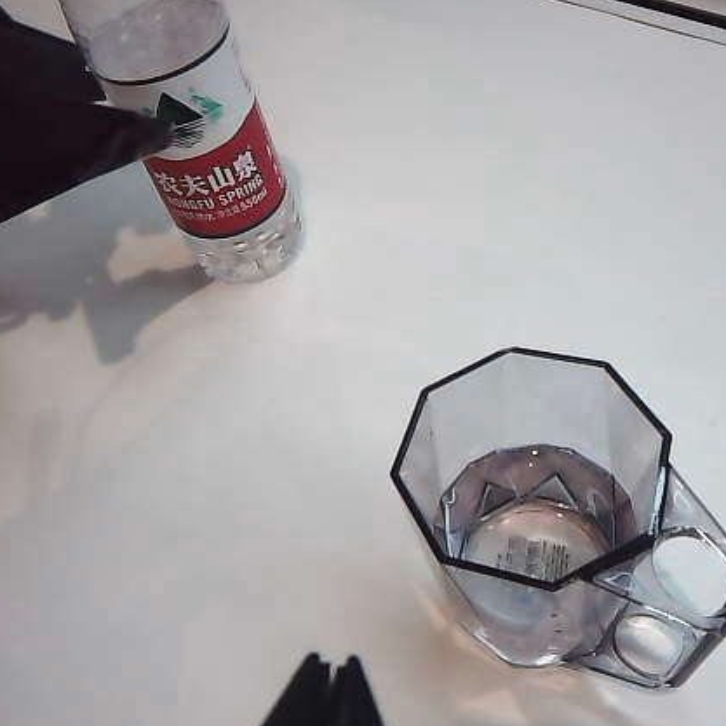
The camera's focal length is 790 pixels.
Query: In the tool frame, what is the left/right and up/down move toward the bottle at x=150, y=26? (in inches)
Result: It's 3.9 inches to the left and 1.5 inches up in the gripper's frame.
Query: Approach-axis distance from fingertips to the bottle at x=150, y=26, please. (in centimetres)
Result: 27.9 centimetres in the pointing direction.
